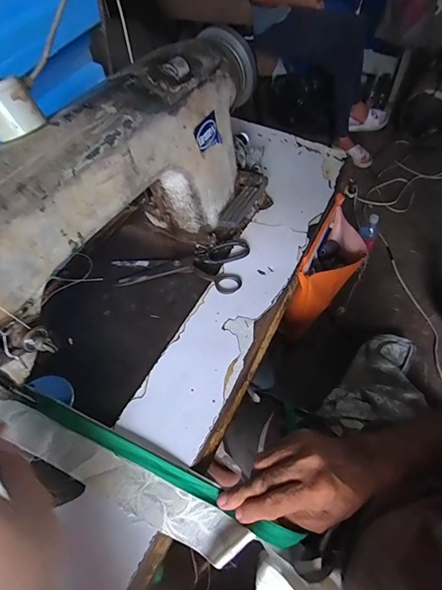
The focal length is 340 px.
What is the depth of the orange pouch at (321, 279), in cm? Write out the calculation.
Edge pixels: (342, 193), (290, 339)
True size across the view ≈ 27.0 cm
Apparent size = √((342 - 290)² + (339 - 193)²) = 155 px
Distance from the camera = focal length · true size / apparent size = 340 · 27.0 / 155 = 59.2 cm
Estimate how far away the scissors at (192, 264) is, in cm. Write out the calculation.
Edge pixels: (118, 279), (247, 255)
True size across the view ≈ 18.6 cm
Apparent size = √((247 - 118)² + (279 - 255)²) = 131 px
Distance from the camera = focal length · true size / apparent size = 340 · 18.6 / 131 = 48.3 cm
